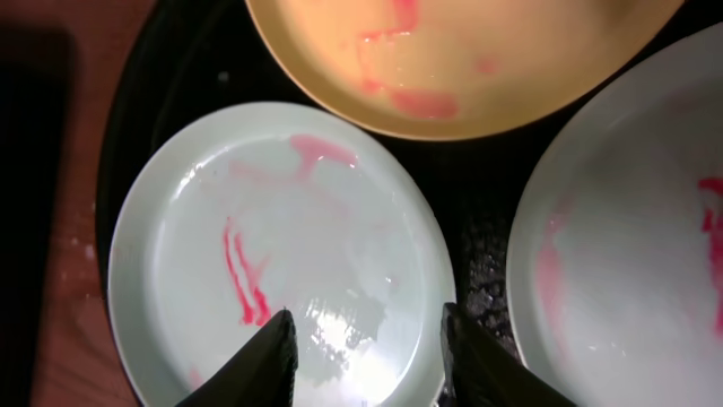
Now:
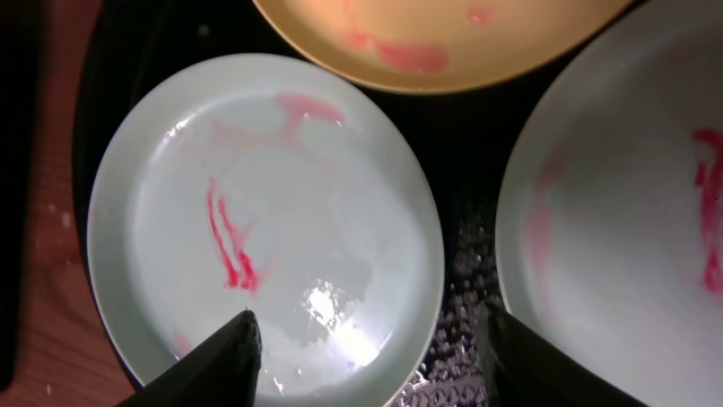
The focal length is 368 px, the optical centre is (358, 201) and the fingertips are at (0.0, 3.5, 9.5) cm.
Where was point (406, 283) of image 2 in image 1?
[419, 323]
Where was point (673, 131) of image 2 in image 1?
[679, 179]
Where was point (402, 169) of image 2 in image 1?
[414, 211]
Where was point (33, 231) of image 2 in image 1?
[55, 265]
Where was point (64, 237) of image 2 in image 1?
[85, 270]
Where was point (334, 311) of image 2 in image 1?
[348, 350]
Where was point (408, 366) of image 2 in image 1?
out of view
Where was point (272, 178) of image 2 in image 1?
[287, 217]
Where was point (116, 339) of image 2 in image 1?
[132, 373]
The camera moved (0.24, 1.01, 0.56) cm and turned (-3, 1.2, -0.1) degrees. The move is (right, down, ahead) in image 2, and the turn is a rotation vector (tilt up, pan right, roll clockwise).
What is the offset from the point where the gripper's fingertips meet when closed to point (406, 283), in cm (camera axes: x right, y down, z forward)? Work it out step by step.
In image 1: (419, 323)
Lens distortion: small
Corrected for the turn = (419, 323) rotated by (3, -1.2, 0.1) degrees = (410, 302)
Shift in y = 302 - 283 = 19 px
Pixels from centre = 302 - 201 = 101 px
Depth = (focal length × move down - pixels from centre × move ahead) / shift = (368 × 1.01 - 101 × 0.56) / 19 = (371.68 - 56.56) / 19 = 315.12 / 19 = 16.6 cm
Right of the camera = (x - centre x) × depth / focal length = (406 - 358) × 16.6 / 368 = 2.2 cm
Down from the camera = (y - centre y) × depth / focal length = (283 - 201) × 16.6 / 368 = 3.7 cm
Offset = (right, down, depth) - fingertips = (2.2, 3.7, 16.6) - (0.0, 3.5, 9.5) = (2.2, 0.2, 7.1) cm
If I closed now, would that point be between the fingertips? no
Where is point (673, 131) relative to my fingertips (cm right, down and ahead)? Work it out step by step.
In image 1: (679, 179)
Lens distortion: small
Corrected for the turn = (679, 179) rotated by (3, -1.2, 0.1) degrees = (667, 161)
Shift in y = 161 - 131 = 30 px
Pixels from centre = 161 - 201 = -40 px
Depth = (focal length × move down - pixels from centre × move ahead) / shift = (368 × 1.01 - (-40) × 0.56) / 30 = (371.68 - (-22.4)) / 30 = 394.08 / 30 = 13.1 cm
Right of the camera ≈ 11.4 cm
Down from the camera ≈ -2.5 cm
Offset = (right, down, depth) - fingertips = (11.4, -2.5, 13.1) - (0.0, 3.5, 9.5) = (11.4, -6.0, 3.6) cm
If I closed now, would that point be between the fingertips? no
